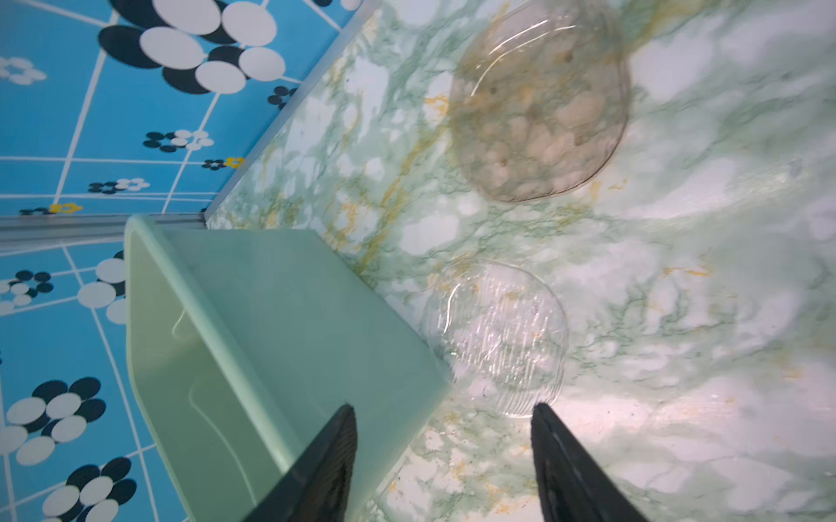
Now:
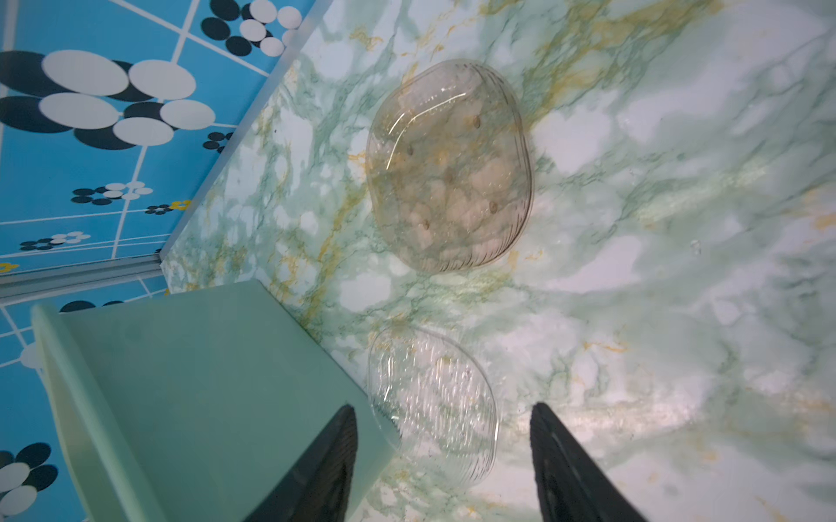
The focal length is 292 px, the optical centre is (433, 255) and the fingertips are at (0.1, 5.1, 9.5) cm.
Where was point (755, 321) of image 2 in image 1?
out of view
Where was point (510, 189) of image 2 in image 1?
[599, 121]
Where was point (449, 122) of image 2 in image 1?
[538, 58]
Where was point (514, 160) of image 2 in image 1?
[606, 92]
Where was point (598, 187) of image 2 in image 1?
[693, 112]
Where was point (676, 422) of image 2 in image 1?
[760, 342]
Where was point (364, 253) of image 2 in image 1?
[432, 195]
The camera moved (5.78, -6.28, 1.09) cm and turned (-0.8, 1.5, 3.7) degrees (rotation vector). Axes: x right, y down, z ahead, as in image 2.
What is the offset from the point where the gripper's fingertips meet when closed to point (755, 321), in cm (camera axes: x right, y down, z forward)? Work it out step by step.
Same point in image 1: out of view, so can't triangulate
Depth ≈ 16.2 cm
Right of the camera ≈ 17.9 cm
Down from the camera ≈ 3.5 cm
From the fingertips = (right, down, depth) - fingertips = (17.9, 3.5, 16.2) - (0.1, 5.1, 9.5) = (17.8, -1.6, 6.7) cm
Between the fingers? no
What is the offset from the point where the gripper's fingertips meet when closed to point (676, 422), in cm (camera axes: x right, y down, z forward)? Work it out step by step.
Same point in image 1: (760, 342)
Lens distortion: small
With the camera's turn undone = (760, 342) rotated by (0.8, -1.5, -3.7) degrees = (747, 315)
Disparity in y = 315 - 422 = -107 px
Pixels from centre = 315 - 255 = 60 px
Depth = (focal length × move down - pixels from centre × move ahead) / disparity = (292 × (-6.28) - 60 × 1.09) / (-107) = (-1833.76 - 65.4) / (-107) = -1899.16 / (-107) = 17.7 cm
Right of the camera ≈ 14.7 cm
Down from the camera ≈ 9.4 cm
From the fingertips = (right, down, depth) - fingertips = (14.7, 9.4, 17.7) - (0.1, 5.1, 9.5) = (14.6, 4.3, 8.2) cm
Between the fingers? no
